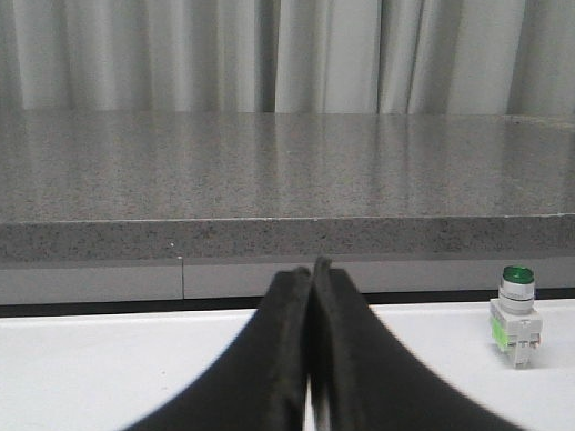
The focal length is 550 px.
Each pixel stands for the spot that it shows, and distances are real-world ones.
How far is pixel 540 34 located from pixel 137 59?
80.1cm

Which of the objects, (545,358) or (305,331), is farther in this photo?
(545,358)

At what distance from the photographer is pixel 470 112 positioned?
1.119 meters

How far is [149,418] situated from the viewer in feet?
0.212

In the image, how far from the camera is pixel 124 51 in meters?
1.022

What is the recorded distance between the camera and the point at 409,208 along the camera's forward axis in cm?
54.0

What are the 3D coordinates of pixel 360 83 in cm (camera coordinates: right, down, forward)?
(14.2, -25.6, 104.8)

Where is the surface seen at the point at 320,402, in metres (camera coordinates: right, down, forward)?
(0.006, 0.035, 0.106)

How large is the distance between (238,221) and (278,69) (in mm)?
596

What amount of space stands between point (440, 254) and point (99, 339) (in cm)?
31.8

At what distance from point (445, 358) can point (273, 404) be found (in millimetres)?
433

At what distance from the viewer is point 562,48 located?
1.086 m

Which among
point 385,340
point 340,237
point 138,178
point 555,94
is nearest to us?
point 385,340

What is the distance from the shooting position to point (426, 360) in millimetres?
462

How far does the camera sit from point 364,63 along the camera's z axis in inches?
40.78

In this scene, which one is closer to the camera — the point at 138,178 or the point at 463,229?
the point at 463,229

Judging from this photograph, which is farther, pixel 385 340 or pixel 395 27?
pixel 395 27

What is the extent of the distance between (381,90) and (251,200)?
61.0 cm

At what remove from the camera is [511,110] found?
1.121 meters

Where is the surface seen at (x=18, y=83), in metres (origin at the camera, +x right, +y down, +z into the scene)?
(-0.490, -0.241, 1.014)

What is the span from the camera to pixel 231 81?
1.047m

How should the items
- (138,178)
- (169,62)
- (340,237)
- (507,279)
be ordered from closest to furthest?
(507,279) < (340,237) < (138,178) < (169,62)

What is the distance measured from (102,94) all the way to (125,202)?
569 millimetres
